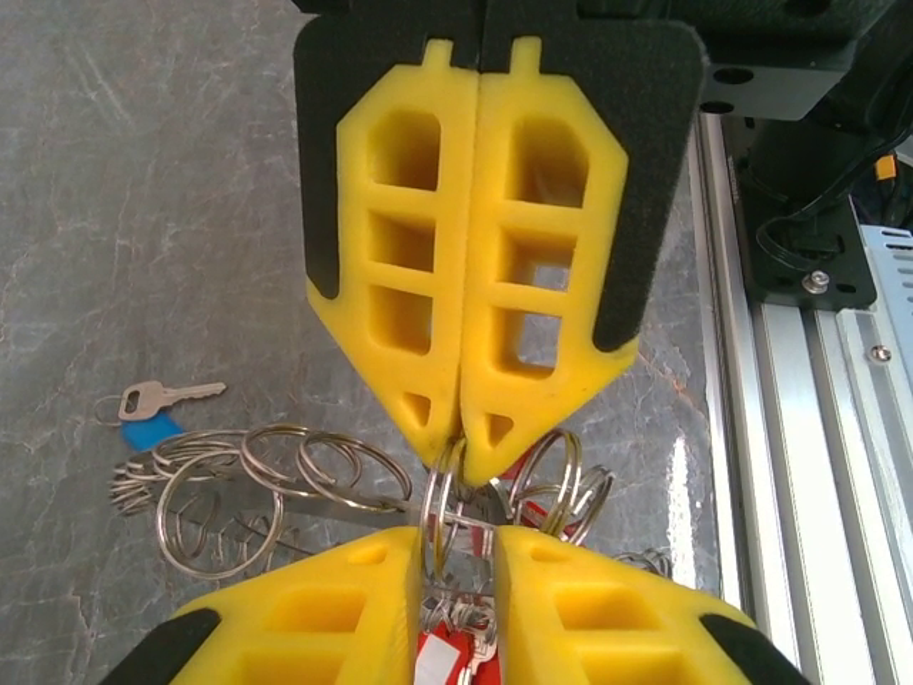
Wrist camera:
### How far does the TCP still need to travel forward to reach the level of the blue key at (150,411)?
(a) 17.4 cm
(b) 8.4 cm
a

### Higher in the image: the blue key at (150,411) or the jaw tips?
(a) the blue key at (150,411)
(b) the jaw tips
a

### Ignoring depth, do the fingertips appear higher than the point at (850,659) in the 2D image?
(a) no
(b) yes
b

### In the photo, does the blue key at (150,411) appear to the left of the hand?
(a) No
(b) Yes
b

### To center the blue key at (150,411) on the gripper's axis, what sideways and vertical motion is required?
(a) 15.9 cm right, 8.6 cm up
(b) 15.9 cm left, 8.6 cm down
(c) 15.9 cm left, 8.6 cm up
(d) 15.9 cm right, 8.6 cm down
b

